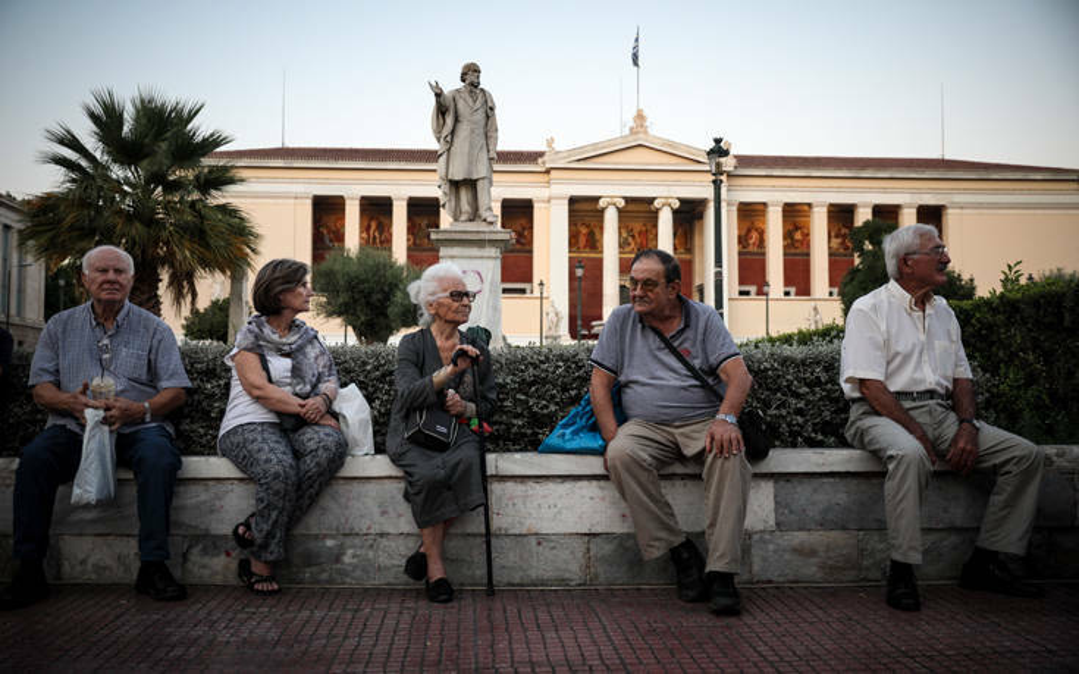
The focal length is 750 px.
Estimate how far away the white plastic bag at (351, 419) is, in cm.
382.8
